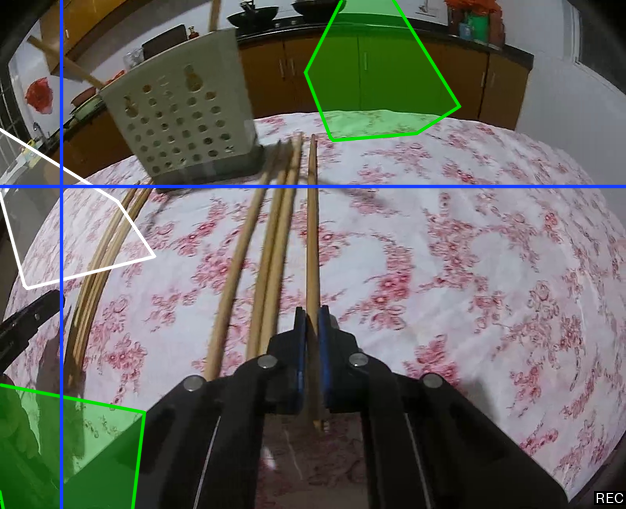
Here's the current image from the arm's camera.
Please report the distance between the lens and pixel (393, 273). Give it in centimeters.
14.3 centimeters.
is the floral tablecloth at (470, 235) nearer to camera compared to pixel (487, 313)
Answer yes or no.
No.
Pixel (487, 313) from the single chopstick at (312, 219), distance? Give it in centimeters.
13.8 centimeters.
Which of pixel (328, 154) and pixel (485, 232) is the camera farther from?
Pixel (328, 154).
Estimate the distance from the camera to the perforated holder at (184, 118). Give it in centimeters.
16.3 centimeters.
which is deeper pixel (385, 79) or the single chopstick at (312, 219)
Pixel (385, 79).
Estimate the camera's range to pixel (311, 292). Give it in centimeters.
13.9 centimeters.
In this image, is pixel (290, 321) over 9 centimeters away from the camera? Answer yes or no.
Yes.
